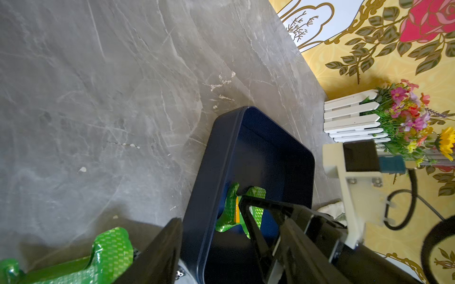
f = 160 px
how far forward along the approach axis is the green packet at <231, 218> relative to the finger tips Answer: 8.3 centimetres
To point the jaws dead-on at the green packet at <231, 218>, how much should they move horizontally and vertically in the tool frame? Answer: 0.4 centimetres to the right / 10.0 centimetres down
